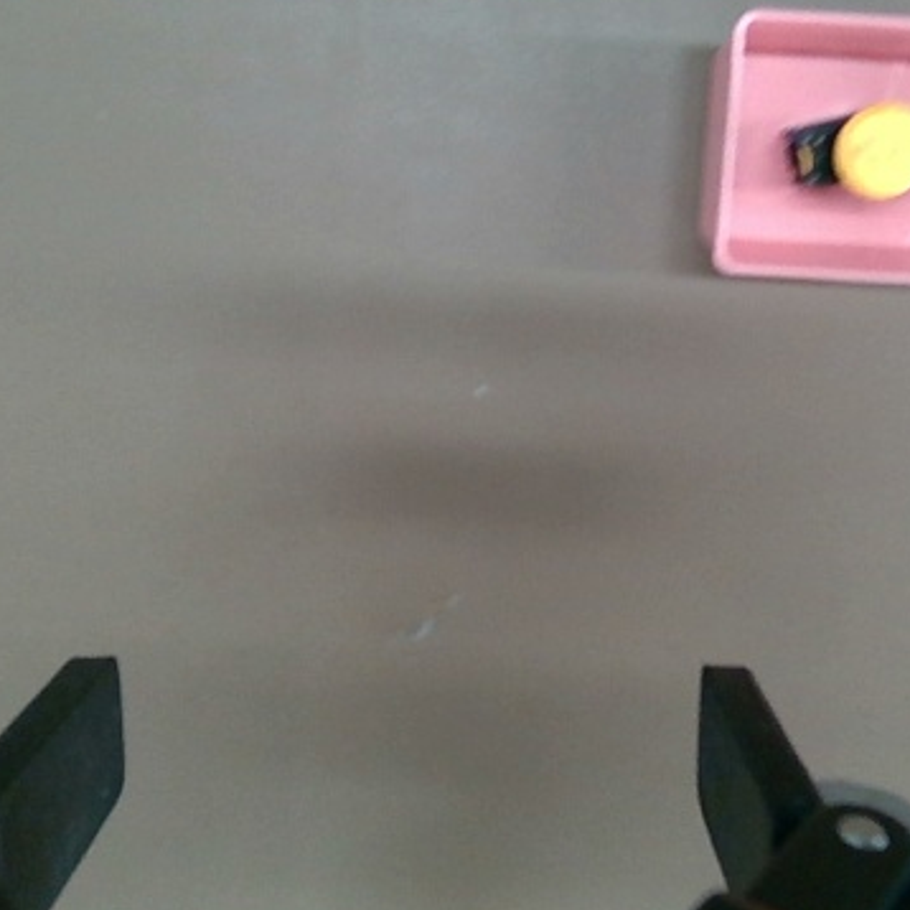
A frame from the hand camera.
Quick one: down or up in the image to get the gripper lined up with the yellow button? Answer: up
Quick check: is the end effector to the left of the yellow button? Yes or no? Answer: yes
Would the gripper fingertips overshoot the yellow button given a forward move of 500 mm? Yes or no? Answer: yes
